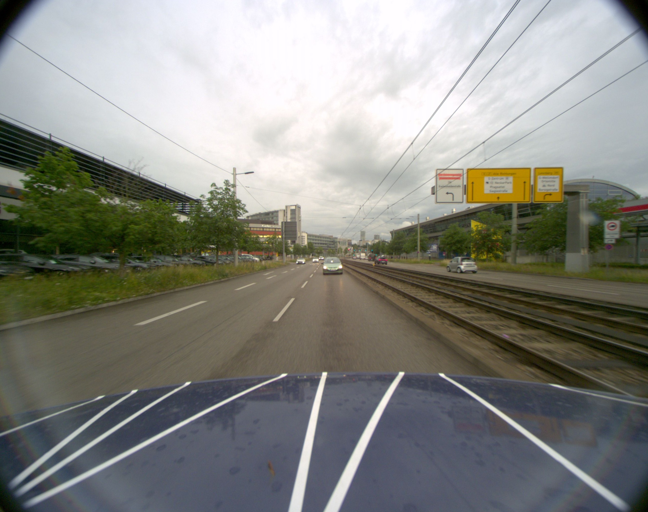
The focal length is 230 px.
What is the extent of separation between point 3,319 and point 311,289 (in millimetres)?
9547

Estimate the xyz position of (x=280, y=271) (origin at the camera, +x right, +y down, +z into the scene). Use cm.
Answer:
(-528, 156, 2689)

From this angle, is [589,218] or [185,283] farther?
[589,218]

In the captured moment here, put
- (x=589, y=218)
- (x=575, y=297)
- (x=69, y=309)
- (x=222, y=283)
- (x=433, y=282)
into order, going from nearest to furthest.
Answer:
(x=69, y=309) < (x=575, y=297) < (x=433, y=282) < (x=222, y=283) < (x=589, y=218)

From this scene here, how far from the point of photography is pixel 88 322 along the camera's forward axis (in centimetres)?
665

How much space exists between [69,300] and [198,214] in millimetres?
11889

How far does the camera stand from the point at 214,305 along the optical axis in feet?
27.5

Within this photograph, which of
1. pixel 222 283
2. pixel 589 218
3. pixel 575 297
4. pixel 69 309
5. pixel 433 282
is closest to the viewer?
pixel 69 309

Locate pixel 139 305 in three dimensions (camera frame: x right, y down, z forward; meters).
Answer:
(-7.37, 1.88, 9.02)

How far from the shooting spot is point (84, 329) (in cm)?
596

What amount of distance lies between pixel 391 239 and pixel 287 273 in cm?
6174

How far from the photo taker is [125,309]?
837cm

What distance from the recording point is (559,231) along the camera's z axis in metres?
21.1

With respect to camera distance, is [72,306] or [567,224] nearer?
[72,306]

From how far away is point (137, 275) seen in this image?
38.3ft

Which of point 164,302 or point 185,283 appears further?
point 185,283

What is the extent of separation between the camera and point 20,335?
5.68 meters

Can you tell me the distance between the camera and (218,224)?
1742cm

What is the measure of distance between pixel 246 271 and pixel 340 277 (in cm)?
1084

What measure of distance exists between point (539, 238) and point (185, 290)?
31.5m

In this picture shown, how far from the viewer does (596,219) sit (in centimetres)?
1942

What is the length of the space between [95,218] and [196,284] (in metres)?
5.95

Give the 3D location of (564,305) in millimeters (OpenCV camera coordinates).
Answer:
(7520, 1456, 7142)
